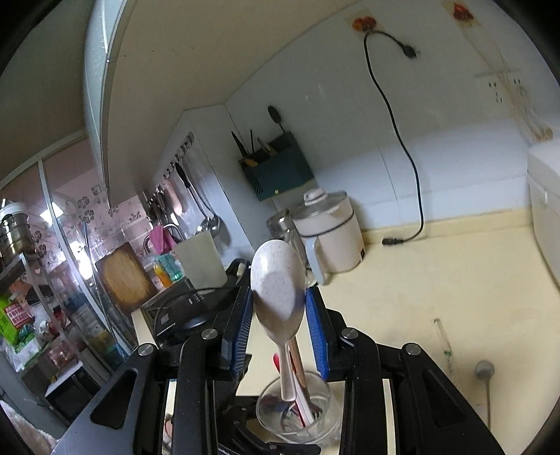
Is the spot at pixel (140, 260) further away from the camera than the spot at pixel (357, 93)? Answer yes or no. Answer: Yes.
camera to the spot at pixel (165, 168) distance pls Answer: 0.90 m.
Is the spot at pixel (275, 133) further away from the camera than the spot at pixel (190, 197)? Answer yes or no. Answer: No.
Is it the spot at pixel (109, 336) or the spot at pixel (132, 128) that's farther from the camera? Answer: The spot at pixel (109, 336).
How far are the spot at pixel (357, 93) and the spot at pixel (275, 133) from each other? Answer: 0.30 m.
